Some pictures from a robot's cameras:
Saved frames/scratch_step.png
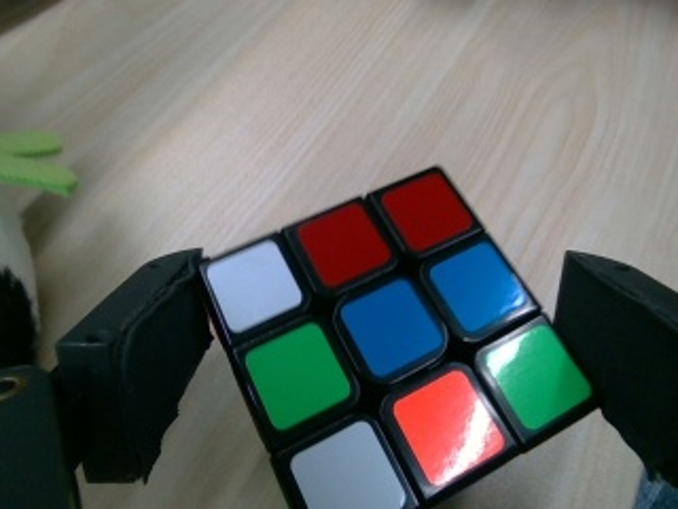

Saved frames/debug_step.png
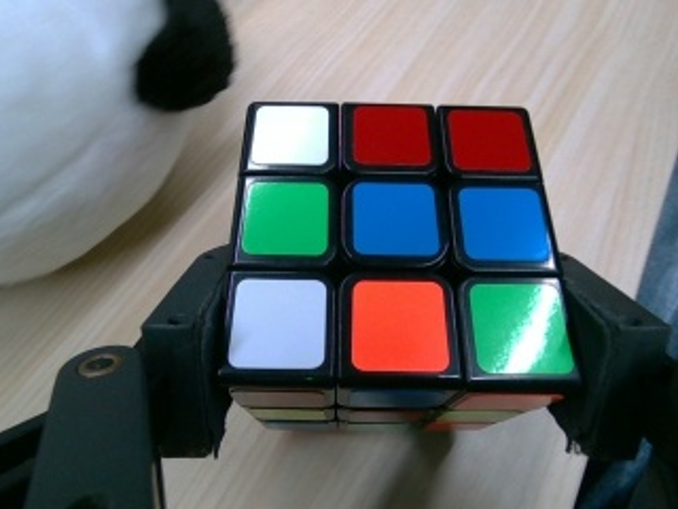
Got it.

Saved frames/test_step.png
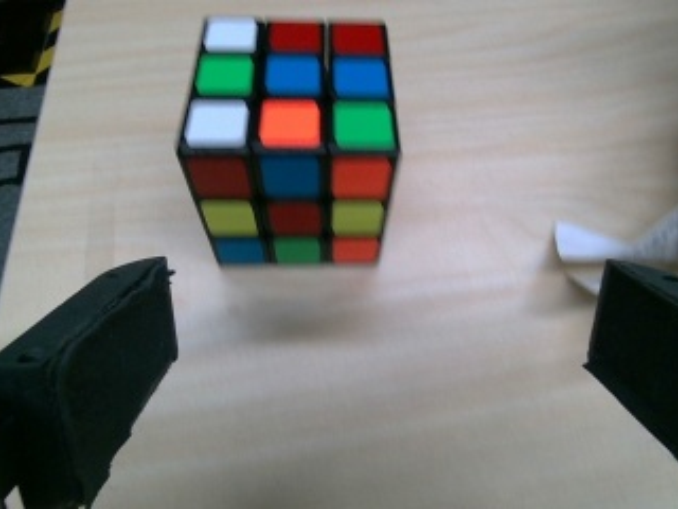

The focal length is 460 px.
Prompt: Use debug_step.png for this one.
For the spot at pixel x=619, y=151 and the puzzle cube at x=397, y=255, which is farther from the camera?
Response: spot at pixel x=619, y=151

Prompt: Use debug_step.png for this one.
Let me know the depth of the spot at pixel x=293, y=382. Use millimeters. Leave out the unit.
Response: 66

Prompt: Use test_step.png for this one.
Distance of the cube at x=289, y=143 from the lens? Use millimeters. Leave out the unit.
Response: 114

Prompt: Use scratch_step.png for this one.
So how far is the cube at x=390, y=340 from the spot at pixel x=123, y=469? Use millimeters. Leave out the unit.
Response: 46

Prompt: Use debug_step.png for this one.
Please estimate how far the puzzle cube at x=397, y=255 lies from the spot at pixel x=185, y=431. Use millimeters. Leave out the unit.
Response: 42

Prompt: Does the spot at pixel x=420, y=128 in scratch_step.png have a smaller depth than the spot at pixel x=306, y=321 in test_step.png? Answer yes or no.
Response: no

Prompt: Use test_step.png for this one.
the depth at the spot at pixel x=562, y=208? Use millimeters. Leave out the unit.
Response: 178

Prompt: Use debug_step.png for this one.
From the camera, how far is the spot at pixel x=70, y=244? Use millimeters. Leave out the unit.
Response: 114

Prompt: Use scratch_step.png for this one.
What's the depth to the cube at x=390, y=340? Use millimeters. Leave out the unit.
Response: 83

